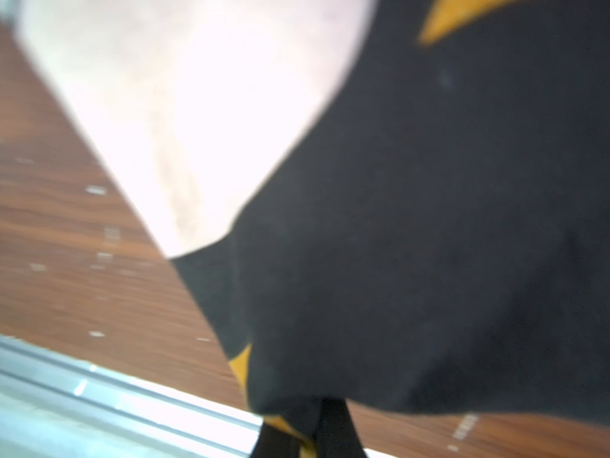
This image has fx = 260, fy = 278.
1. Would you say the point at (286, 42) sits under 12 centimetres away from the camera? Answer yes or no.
Yes
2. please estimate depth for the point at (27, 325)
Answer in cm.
The point at (27, 325) sits about 14.3 centimetres away.
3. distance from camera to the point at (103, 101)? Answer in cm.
It's roughly 8.7 centimetres from the lens.
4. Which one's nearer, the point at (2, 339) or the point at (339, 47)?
the point at (339, 47)
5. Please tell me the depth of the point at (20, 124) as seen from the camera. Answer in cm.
The point at (20, 124) sits about 9.5 centimetres away.
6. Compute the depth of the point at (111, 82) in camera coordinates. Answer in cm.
The depth is 8.4 centimetres.
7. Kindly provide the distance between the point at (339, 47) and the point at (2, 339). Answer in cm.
roughly 25.1 centimetres
